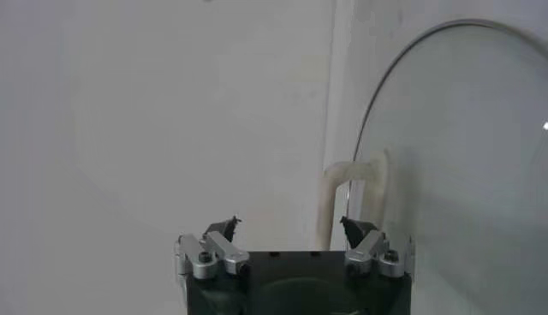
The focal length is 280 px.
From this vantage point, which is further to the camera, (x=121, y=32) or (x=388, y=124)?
(x=121, y=32)

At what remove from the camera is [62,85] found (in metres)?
0.51

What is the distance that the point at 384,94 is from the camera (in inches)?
11.25

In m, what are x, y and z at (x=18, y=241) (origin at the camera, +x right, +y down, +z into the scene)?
(-0.468, 0.151, 0.508)

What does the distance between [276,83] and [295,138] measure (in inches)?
4.50

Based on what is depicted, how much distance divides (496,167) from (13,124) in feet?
2.27

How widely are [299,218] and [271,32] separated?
0.37m

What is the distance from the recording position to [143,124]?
1.734 feet

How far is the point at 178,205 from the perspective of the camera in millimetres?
545

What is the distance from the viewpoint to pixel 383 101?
0.942ft

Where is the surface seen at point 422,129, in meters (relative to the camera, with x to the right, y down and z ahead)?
(0.111, -0.022, 0.212)

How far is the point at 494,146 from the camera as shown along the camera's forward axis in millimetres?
142

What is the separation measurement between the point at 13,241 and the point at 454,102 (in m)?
0.70

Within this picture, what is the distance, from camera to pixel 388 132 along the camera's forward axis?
27.2 cm

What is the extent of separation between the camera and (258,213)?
56.9 cm

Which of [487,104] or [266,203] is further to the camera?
[266,203]

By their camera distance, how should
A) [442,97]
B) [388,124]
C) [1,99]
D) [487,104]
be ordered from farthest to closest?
[1,99] → [388,124] → [442,97] → [487,104]

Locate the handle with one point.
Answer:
(327, 202)
